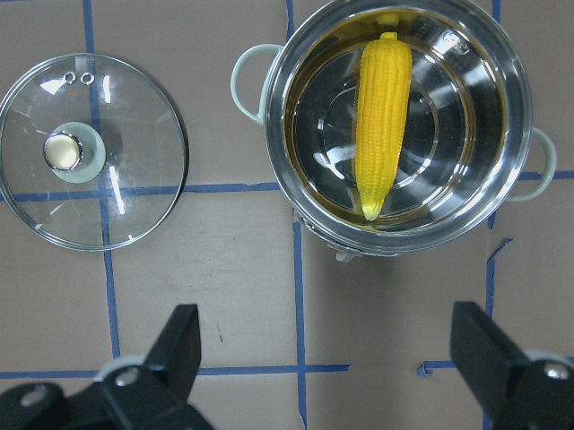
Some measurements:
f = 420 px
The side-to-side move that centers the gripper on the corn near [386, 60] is 7.0cm to the right.
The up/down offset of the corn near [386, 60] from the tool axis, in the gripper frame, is 13.2cm up.
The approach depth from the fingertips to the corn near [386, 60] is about 27.7cm.
